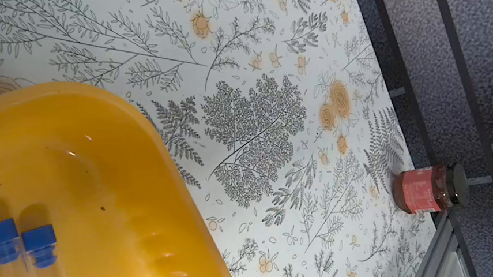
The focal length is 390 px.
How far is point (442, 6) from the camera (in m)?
0.557
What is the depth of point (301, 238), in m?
0.392
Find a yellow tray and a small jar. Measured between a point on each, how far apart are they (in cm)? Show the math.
Yellow tray: pixel (49, 154), depth ≈ 23.2 cm
Small jar: pixel (433, 187), depth ≈ 50.0 cm
Difference across the image ≈ 34.5 cm
Depth difference = 50.0 − 23.2 = 26.8 cm
Straight-line distance = √(difference across the image² + depth difference²) = √(34.5² + 26.8²) = 43.7 cm
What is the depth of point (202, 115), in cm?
32.6
